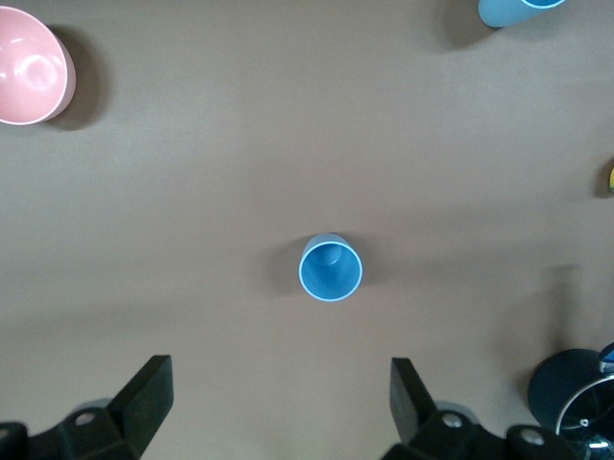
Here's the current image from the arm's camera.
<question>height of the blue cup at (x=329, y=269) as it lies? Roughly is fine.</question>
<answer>It's 10 cm tall.</answer>
